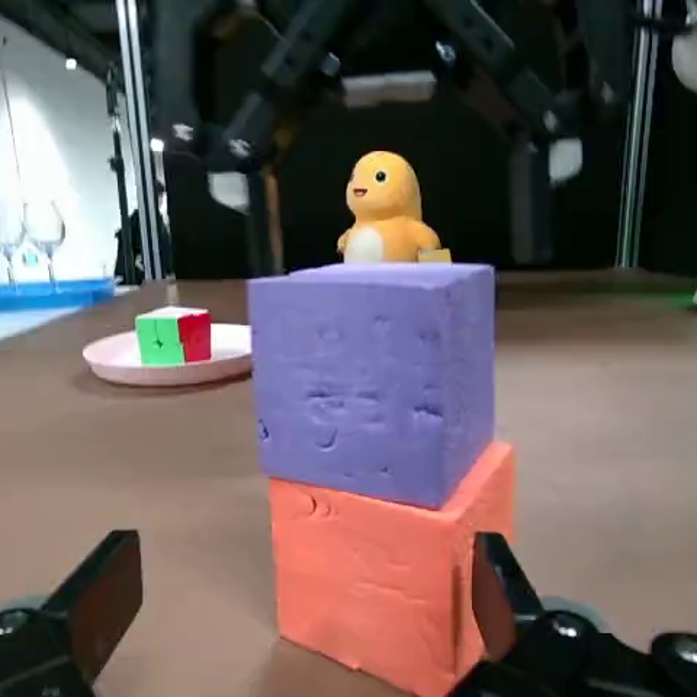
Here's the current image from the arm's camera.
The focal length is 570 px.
- lateral correction for the purple block at (373, 379): Right: 0.017 metres
- viewer distance to the orange block at (391, 572): 0.161 metres
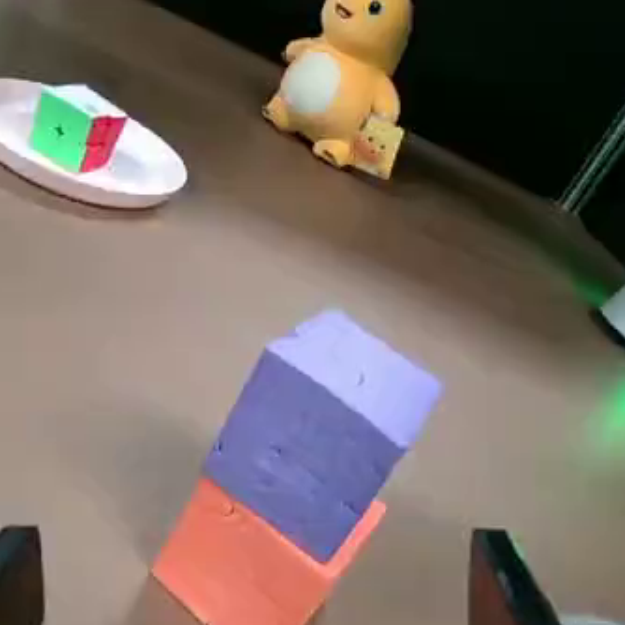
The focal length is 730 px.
- lateral correction for the orange block at (249, 564): Left: 0.012 metres
- viewer distance to the purple block at (324, 414): 0.248 metres
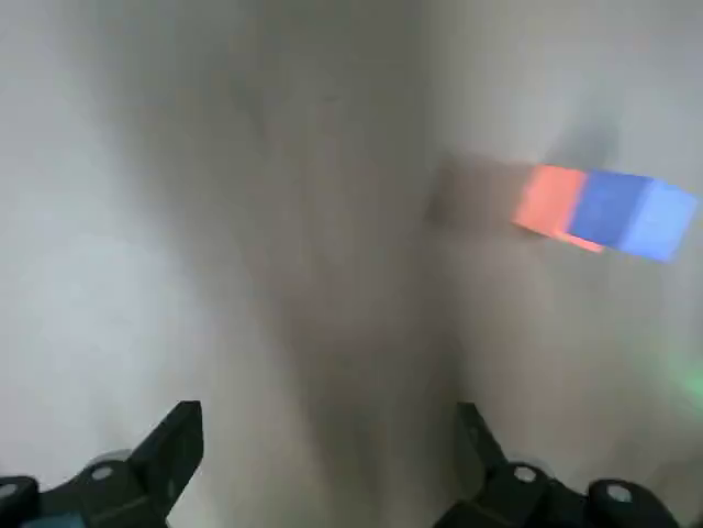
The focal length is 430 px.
- lateral correction for the stacked blocks at (605, 209): Right: 0.213 metres
- viewer distance to the stacked blocks at (605, 209): 0.350 metres
